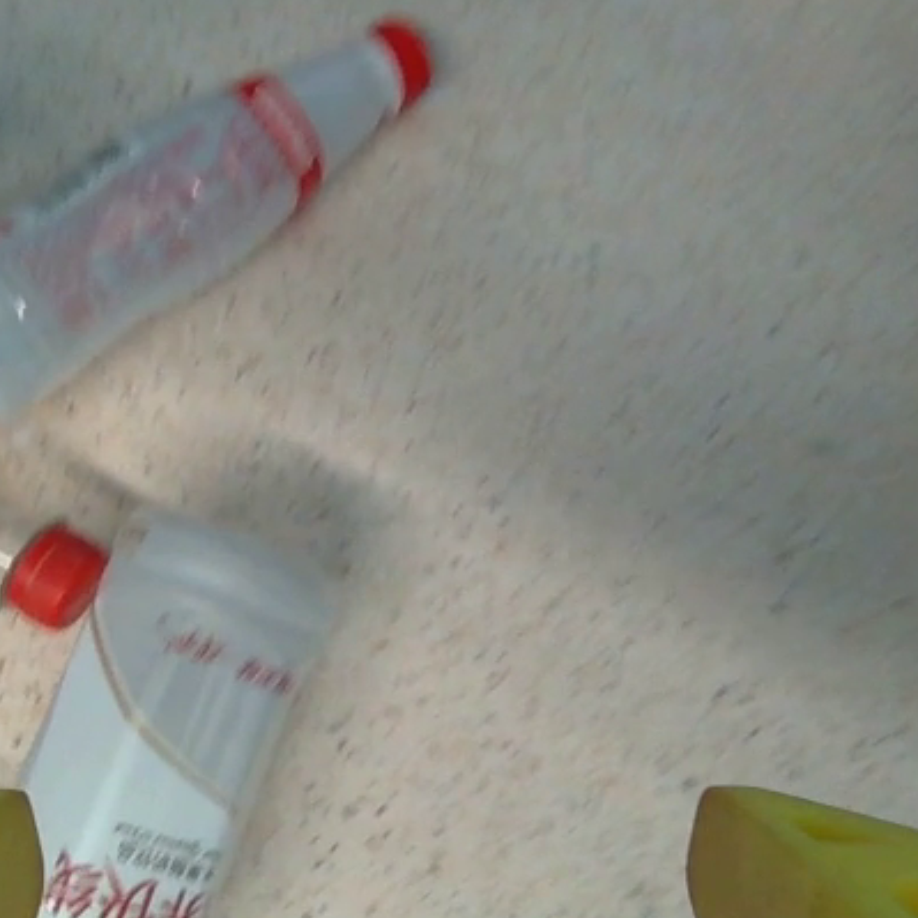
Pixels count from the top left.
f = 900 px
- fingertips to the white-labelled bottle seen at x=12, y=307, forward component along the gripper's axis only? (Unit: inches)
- Approximately 7.6 in.
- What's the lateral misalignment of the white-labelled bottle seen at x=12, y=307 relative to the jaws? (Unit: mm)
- 102 mm left or so.
